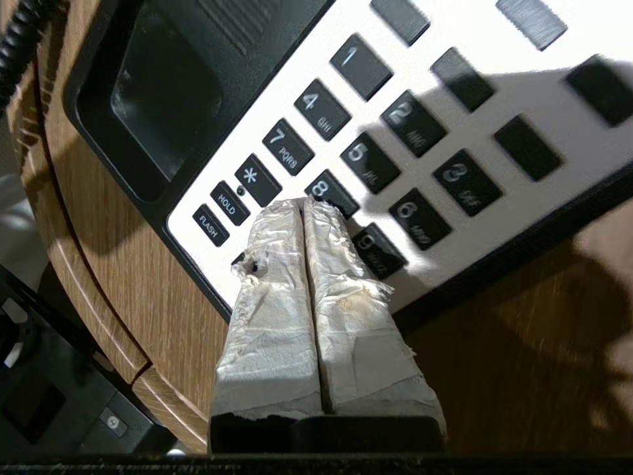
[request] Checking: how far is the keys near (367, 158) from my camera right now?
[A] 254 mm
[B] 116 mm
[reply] B
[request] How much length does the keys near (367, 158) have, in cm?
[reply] 1.5 cm
